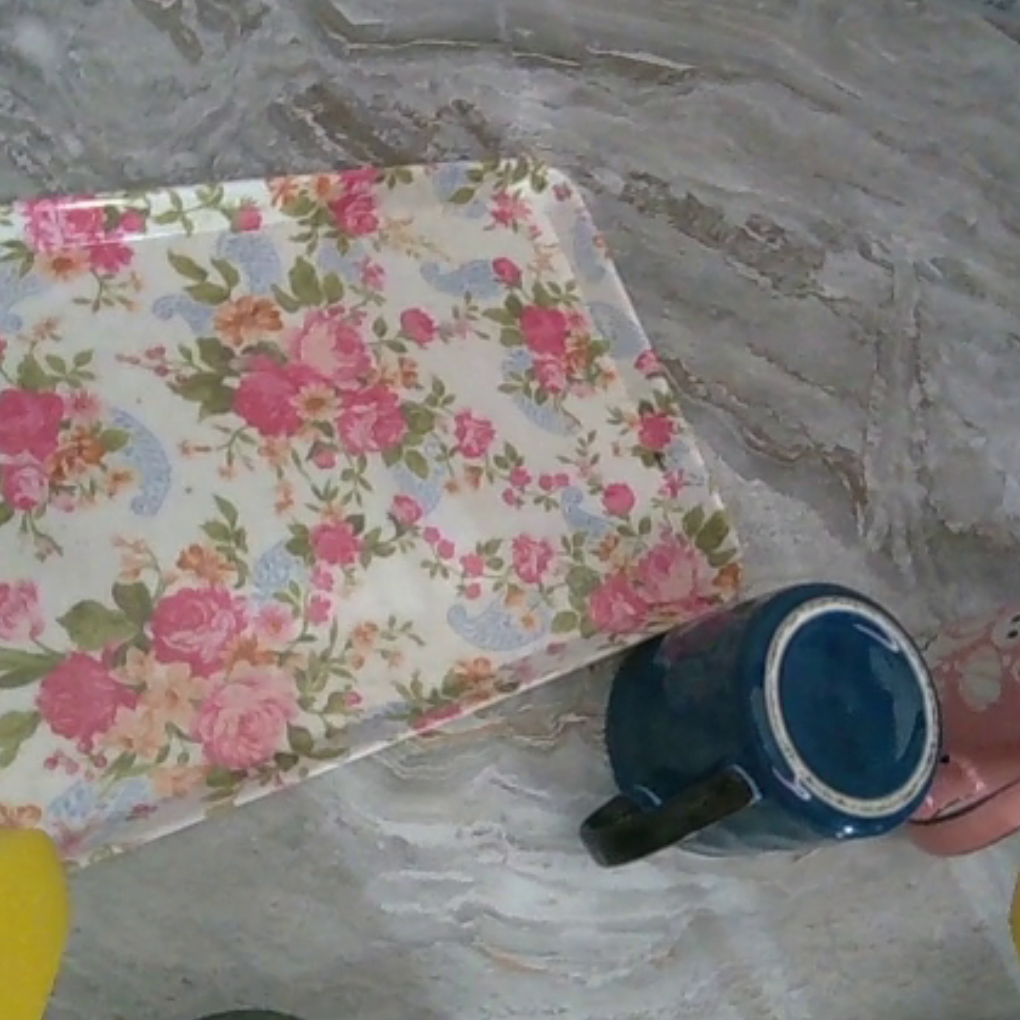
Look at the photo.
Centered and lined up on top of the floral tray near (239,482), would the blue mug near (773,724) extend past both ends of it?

no

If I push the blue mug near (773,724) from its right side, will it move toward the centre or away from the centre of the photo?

toward the centre

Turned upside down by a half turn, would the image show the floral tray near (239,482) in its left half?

no

